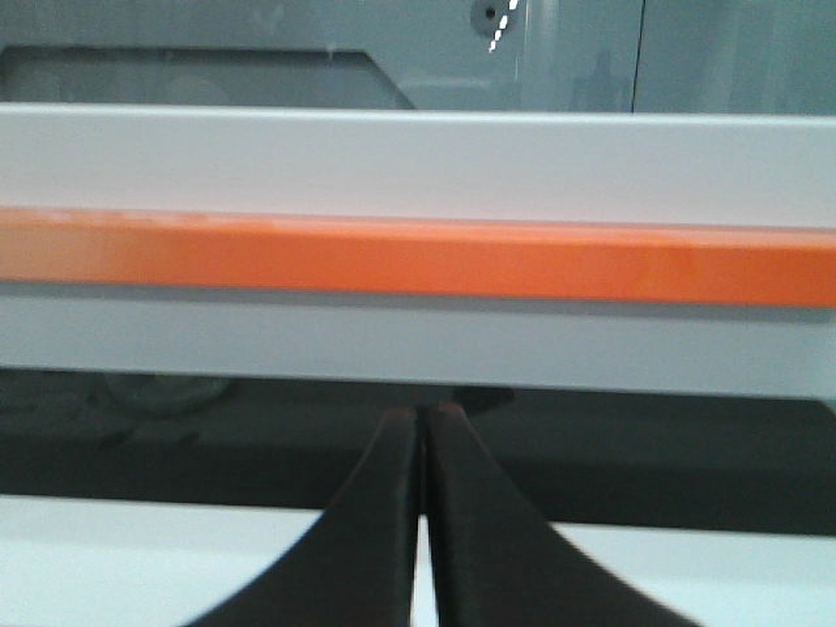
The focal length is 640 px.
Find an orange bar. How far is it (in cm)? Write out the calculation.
Location: (506, 260)
Edges: (417, 293), (418, 221)
Apparent size = √((418 − 417)² + (293 − 221)²) = 72 px
True size ≈ 2.6 cm
Depth = focal length × true size ÷ apparent size = 640 × 2.6 ÷ 72 = 23.1 cm
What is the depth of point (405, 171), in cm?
23.1
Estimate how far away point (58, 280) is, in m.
0.226
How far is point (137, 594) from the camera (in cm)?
22.8
